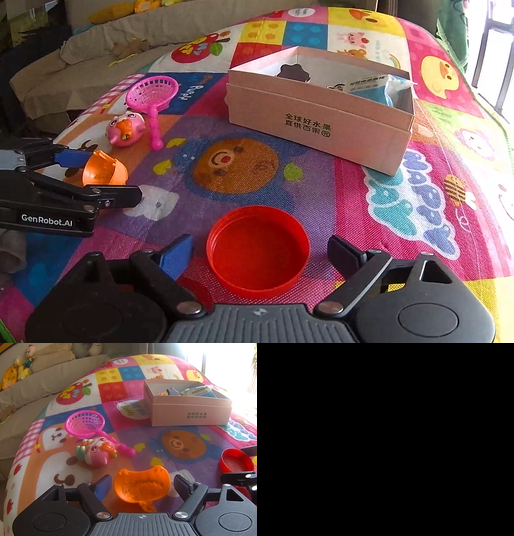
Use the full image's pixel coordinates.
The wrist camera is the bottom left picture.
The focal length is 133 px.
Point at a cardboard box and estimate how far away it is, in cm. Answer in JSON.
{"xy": [191, 412], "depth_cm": 25.9}
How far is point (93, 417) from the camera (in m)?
0.266
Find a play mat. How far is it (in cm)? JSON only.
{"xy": [195, 473], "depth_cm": 17.7}
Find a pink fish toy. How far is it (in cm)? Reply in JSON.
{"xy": [96, 451], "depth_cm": 17.0}
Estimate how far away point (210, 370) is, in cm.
215.9
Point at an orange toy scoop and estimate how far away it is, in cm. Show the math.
Position in the image: (142, 484)
Edge pixels: (118, 472), (166, 495)
Size in the image = √((166 - 118)² + (495 - 472)²) = 53 px
Actual size ≈ 5.2 cm
Depth = focal length × actual size / size in the image = 133 × 5.2 / 53 = 13.0 cm
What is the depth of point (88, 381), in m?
0.433
